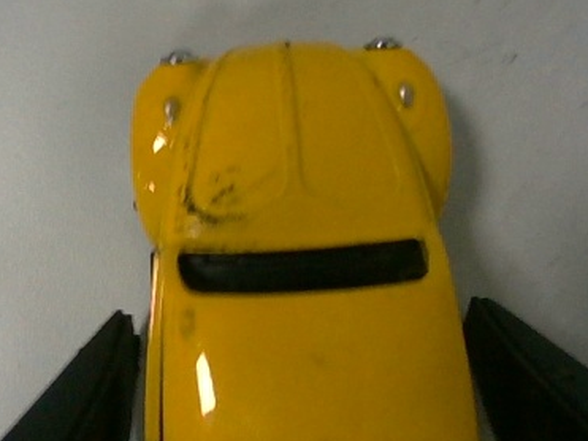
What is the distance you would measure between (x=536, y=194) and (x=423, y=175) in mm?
30

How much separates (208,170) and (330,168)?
0.055 ft

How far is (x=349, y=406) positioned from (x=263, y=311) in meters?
0.015

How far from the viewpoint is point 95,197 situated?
110 mm

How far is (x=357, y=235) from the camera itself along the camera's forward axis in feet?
0.283

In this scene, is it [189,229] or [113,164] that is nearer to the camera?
[189,229]

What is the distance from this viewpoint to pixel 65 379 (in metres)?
0.076

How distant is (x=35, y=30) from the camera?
0.115 m

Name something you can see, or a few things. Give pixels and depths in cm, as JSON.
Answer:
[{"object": "toy", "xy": [301, 316], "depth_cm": 8.2}]

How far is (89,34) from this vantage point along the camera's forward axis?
0.379ft

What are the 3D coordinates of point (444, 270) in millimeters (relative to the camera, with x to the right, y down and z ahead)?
(20, 7, 89)

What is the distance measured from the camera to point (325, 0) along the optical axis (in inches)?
4.63

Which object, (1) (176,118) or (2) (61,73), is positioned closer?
(1) (176,118)

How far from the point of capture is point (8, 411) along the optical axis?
105 millimetres

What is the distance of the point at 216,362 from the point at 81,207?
46 millimetres

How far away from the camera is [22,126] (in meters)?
0.112

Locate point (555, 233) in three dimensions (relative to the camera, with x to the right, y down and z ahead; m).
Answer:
(0.045, 0.002, 0.115)
